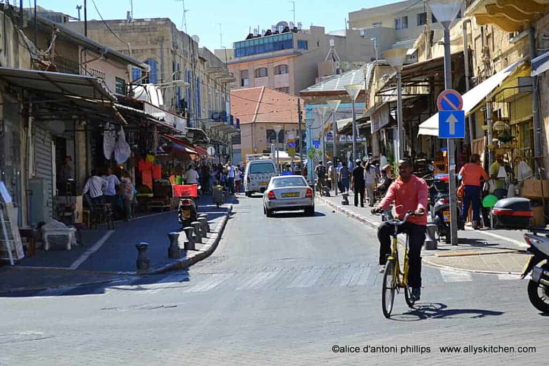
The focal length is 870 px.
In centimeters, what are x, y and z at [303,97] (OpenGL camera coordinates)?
(240, 700, -7156)

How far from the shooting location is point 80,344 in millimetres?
8328

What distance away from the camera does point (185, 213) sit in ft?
77.6

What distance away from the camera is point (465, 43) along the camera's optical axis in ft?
83.4

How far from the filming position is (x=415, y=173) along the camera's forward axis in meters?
27.3

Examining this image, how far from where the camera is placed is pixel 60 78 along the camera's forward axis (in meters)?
16.9

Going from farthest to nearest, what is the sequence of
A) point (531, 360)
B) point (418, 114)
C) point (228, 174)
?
point (228, 174)
point (418, 114)
point (531, 360)

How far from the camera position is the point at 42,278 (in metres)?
14.7

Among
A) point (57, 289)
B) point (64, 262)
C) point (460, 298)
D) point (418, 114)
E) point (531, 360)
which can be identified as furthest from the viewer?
point (418, 114)

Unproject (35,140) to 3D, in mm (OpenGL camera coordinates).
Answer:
(-6067, 1089, -22125)

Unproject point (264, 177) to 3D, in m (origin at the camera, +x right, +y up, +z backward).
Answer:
(-0.55, 0.33, -48.31)

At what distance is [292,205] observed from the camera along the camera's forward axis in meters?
29.7

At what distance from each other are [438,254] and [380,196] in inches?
714

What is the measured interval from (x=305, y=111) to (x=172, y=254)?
188ft

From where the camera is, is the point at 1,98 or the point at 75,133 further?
the point at 75,133

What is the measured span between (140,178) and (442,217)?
60.6 ft

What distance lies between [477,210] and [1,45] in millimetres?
10717

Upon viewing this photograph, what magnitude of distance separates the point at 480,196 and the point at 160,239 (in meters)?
7.48

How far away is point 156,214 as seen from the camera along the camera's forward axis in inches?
1235

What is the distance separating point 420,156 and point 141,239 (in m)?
13.4

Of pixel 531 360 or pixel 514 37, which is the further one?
pixel 514 37

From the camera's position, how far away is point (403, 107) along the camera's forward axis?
33.8m

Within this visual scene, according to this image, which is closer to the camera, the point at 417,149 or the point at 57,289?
the point at 57,289
